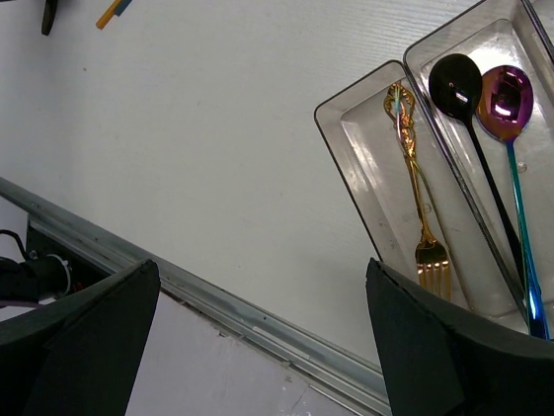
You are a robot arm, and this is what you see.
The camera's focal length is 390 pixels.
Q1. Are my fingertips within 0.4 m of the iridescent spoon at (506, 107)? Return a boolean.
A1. true

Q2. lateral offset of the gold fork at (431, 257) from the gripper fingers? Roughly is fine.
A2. right 14 cm

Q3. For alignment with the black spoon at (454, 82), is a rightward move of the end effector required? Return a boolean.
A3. true

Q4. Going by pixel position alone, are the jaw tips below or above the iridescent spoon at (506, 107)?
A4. below

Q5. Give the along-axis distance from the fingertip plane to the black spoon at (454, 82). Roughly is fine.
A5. around 20 cm

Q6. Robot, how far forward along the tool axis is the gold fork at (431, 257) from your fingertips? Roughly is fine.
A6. around 11 cm

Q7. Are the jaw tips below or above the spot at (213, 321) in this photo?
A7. above

